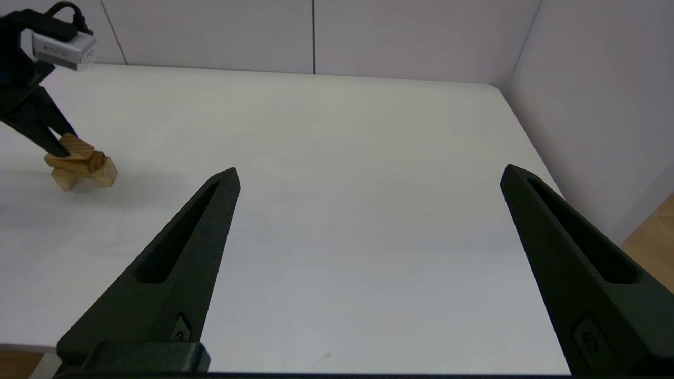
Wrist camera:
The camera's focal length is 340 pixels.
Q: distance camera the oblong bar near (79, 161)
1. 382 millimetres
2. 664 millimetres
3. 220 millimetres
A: 1
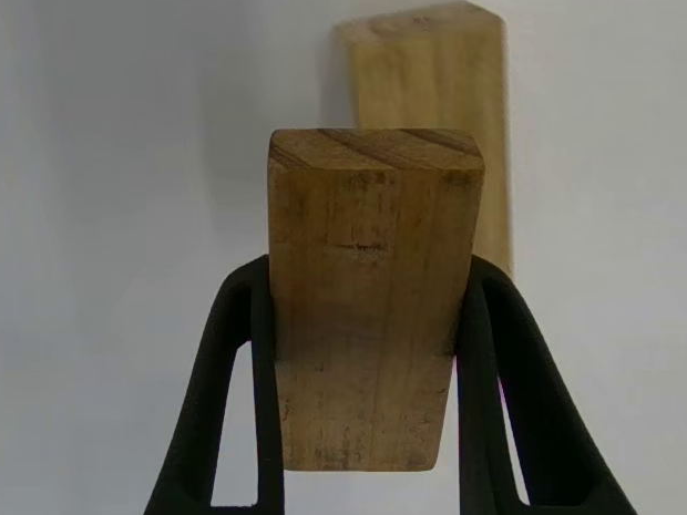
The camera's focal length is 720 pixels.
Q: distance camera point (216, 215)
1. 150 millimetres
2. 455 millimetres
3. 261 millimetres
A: 3
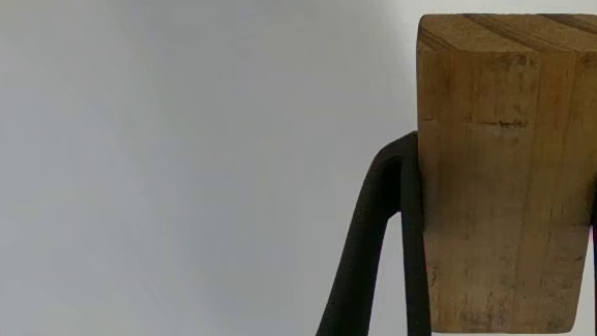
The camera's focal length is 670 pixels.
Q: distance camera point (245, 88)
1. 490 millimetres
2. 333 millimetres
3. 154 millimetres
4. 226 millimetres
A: 2
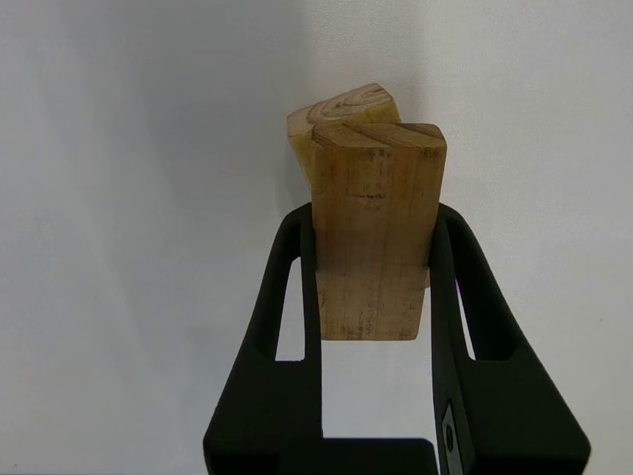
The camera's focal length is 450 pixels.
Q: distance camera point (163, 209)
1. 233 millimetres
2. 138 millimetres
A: 1
